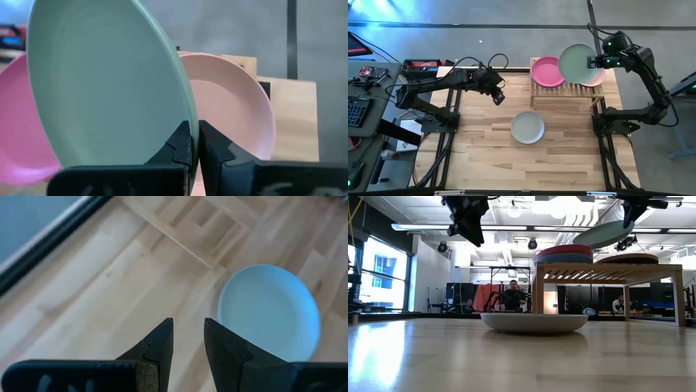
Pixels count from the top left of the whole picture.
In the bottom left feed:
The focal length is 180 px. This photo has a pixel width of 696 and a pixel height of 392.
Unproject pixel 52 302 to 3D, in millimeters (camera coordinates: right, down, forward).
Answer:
(-213, 12, 303)

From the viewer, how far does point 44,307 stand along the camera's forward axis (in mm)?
299

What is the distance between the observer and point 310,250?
397 millimetres

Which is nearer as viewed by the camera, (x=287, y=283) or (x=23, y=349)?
(x=23, y=349)

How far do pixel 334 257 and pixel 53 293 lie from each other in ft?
1.955

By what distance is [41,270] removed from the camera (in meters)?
0.312

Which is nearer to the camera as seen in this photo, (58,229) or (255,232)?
(58,229)

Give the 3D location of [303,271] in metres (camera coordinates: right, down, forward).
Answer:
(0.282, -0.052, 0.382)

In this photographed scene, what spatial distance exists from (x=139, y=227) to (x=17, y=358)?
1.006 ft

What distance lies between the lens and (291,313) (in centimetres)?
35.1

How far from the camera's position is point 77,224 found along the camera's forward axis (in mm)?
336

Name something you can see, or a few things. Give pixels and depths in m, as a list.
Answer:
- off-white plate [270,309]: 0.348 m

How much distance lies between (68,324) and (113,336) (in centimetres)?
7.9

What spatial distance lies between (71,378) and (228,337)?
0.062 meters

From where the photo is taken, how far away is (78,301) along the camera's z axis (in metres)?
0.309

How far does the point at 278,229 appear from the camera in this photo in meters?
0.400

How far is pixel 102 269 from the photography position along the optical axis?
327mm

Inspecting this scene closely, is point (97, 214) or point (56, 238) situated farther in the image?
point (97, 214)
